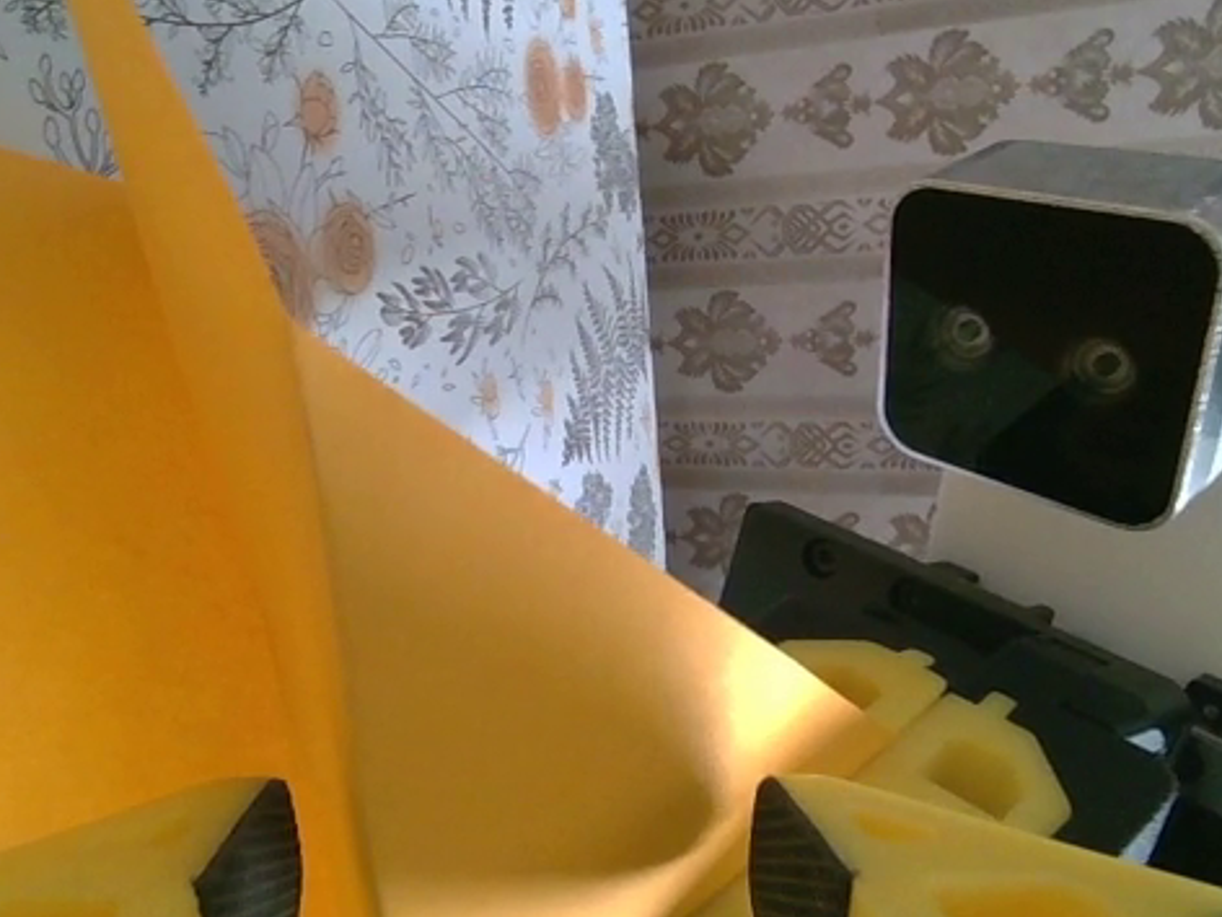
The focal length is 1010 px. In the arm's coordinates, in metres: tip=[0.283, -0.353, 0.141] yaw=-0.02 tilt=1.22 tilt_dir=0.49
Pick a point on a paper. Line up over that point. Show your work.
Paper: at (6, 529)
Where the gripper would land: (525, 821)
Gap right in the image ≈ 0.037 m, after correcting for the viewing angle (in raw pixels, the point is left of the landing spot)
Gap up in the image ≈ 0.025 m
Image right, in the arm's axes = (cos(yaw), sin(yaw)) = (cos(-0.02), sin(-0.02)) = (1.000, -0.020)
Image up, in the arm's axes = (-sin(yaw), cos(yaw)) = (0.020, 1.000)
Move = gap right × image right + gap up × image up = 0.037 × (1.000, -0.020) + 0.025 × (0.020, 1.000) = (0.037, 0.024) m
Target = tip + move = (0.283, -0.353) + (0.037, 0.024) = (0.320, -0.329) m
Distance to move = √(0.037² + 0.024²) = 0.044 m
Lined up before moving (within 0.02 m)? 0.044 ≥ 0.02, so no
